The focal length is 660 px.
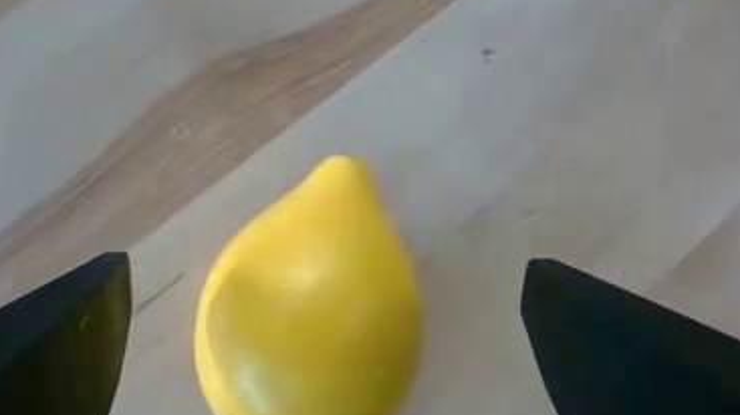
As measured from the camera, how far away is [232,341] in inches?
4.47

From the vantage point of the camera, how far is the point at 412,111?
16.0 centimetres

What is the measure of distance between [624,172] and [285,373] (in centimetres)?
10.8

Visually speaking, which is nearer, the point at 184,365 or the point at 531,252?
the point at 184,365

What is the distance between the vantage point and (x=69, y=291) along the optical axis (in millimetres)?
85

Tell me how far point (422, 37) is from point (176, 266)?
0.264 ft

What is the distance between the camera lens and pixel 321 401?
0.116m

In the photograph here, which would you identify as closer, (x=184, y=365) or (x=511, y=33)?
(x=184, y=365)

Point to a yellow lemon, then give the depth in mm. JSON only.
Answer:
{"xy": [307, 319], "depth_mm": 115}

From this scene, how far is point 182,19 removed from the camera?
14.4cm

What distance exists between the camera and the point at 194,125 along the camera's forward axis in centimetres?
14.4

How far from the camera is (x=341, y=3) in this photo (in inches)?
6.11

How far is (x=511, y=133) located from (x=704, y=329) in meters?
0.088

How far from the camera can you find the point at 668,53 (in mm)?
182

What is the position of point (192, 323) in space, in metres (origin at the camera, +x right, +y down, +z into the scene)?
(-0.040, 0.026, 0.143)

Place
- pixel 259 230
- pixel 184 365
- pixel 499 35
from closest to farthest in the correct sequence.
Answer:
1. pixel 259 230
2. pixel 184 365
3. pixel 499 35

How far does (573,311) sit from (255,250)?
2.12 inches

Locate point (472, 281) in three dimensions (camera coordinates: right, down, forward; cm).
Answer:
(2.4, 1.8, 16.3)
